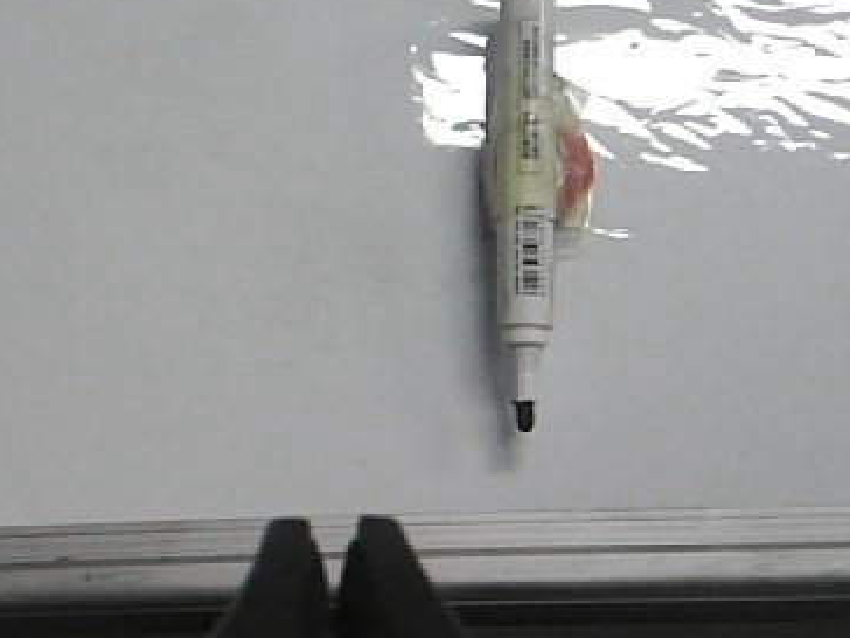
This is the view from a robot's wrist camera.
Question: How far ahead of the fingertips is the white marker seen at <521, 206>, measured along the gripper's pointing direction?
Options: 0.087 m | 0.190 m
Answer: 0.190 m

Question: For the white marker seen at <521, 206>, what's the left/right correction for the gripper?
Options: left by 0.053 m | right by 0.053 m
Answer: right by 0.053 m

